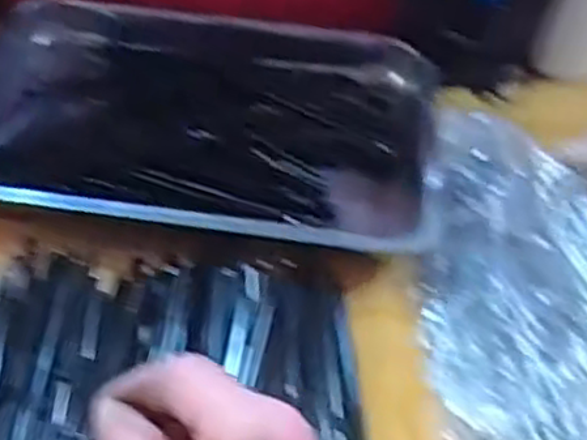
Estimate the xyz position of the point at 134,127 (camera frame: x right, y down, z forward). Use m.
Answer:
(-0.116, -0.068, 0.632)

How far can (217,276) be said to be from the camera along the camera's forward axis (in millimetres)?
535

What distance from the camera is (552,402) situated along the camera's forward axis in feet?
1.667

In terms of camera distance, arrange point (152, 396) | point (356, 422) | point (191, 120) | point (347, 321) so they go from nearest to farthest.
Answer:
point (152, 396), point (356, 422), point (347, 321), point (191, 120)

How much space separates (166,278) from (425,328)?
16.0 centimetres

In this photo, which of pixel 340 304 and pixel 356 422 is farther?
pixel 340 304

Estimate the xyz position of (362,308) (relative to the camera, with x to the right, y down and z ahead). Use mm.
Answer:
(42, 55, 550)

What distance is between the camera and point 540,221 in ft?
1.917

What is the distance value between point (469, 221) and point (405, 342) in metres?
0.102

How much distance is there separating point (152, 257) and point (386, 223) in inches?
6.67

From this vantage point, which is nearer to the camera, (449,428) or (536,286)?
(449,428)

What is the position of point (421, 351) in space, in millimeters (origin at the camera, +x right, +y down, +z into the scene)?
(74, 77, 529)

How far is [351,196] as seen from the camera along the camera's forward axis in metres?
0.633

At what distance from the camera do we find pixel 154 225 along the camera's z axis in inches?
22.35

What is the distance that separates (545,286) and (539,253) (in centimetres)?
2.3

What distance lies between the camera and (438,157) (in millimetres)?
609

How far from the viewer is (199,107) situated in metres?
0.663

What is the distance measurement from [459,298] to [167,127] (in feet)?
0.788

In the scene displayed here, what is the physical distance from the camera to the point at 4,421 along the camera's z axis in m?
0.458

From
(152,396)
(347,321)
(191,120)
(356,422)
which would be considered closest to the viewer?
(152,396)

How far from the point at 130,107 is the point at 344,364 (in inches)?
10.21

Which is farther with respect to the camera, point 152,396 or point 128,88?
point 128,88

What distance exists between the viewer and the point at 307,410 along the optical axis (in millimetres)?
482
